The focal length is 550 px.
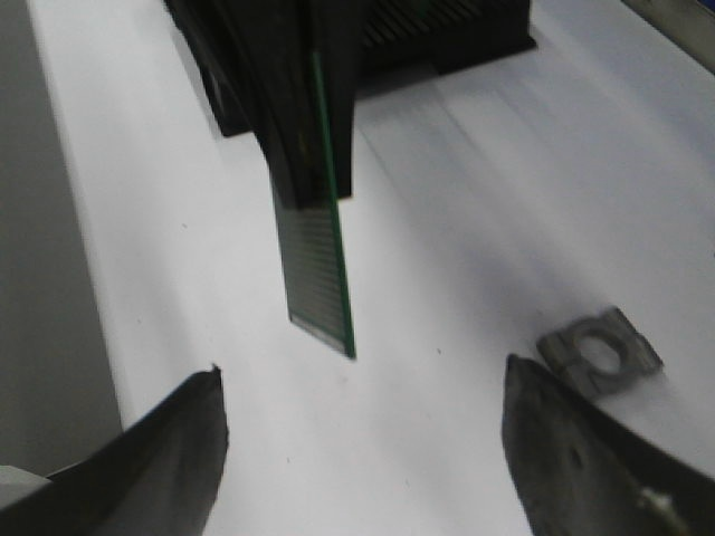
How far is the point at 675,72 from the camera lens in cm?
44.9

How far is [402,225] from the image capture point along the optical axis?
1.170 feet

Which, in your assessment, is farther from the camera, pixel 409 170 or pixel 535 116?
pixel 535 116

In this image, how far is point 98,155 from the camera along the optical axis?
1.261ft

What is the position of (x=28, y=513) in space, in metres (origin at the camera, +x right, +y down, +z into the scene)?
(-0.040, 0.031, 0.068)

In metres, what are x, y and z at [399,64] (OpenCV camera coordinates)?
(0.035, -0.146, 0.422)

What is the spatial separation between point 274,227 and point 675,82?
0.341 meters

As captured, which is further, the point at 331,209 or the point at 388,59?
the point at 388,59

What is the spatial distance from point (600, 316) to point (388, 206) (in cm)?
14.4

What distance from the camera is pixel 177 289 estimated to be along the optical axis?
0.325 metres

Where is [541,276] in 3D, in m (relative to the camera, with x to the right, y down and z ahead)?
(0.114, 0.013, 0.336)

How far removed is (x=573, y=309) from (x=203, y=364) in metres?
0.213

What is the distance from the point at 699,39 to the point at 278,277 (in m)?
0.391

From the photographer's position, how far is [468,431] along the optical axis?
282 millimetres

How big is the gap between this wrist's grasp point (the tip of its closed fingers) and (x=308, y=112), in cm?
7.7

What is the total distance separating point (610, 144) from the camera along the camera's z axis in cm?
40.2

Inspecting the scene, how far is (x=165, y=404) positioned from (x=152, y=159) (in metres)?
0.320

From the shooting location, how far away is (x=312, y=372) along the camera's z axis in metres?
0.298

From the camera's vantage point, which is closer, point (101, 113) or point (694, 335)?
point (694, 335)

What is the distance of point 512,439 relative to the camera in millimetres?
110

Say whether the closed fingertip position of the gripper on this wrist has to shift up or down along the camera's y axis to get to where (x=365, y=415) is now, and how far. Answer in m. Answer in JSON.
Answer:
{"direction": "down", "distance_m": 0.051}

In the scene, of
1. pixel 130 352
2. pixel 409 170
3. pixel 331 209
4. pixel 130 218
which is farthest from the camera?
pixel 409 170

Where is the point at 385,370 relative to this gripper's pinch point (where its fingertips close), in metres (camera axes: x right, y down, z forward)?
(0.014, 0.031, 0.183)

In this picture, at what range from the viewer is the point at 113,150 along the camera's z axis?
0.387 meters

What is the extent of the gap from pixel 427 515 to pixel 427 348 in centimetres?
8.5

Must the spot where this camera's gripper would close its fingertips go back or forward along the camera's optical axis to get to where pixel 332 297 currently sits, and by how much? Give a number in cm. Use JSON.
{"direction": "forward", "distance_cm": 4.7}

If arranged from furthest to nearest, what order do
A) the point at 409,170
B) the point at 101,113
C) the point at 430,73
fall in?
1. the point at 430,73
2. the point at 101,113
3. the point at 409,170
